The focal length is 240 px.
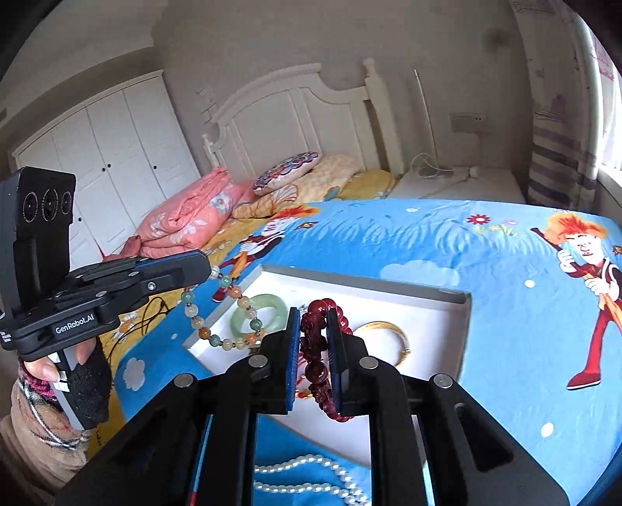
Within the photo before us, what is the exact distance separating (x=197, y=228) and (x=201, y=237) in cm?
5.1

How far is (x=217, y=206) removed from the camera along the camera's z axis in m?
1.18

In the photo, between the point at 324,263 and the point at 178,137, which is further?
the point at 178,137

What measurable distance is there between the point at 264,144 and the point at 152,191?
4.074 ft

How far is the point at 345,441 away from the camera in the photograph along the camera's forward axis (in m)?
0.15

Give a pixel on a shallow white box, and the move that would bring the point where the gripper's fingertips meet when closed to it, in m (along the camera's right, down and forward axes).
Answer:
(459, 311), offset (0.145, 0.017, 0.074)

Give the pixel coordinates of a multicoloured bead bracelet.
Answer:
[229,307]

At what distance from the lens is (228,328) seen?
30.5 cm

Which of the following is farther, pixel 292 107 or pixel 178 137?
pixel 178 137

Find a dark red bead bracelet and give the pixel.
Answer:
[316, 371]

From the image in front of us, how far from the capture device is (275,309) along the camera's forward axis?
0.30 meters

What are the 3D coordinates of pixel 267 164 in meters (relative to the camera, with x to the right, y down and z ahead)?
(-0.308, -0.631, 1.530)

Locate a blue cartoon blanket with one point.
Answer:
(428,241)

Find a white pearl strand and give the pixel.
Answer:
(310, 459)

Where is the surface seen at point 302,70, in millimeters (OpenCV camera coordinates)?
(-53, -960, 956)

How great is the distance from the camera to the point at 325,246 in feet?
1.33

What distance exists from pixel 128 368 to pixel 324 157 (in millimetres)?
1208

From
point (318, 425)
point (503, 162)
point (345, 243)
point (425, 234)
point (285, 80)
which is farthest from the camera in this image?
point (285, 80)

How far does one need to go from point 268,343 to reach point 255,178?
174.3 cm

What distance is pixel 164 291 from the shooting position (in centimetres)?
12.3

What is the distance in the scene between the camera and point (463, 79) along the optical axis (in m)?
0.62

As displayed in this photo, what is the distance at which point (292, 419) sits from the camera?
0.18 metres
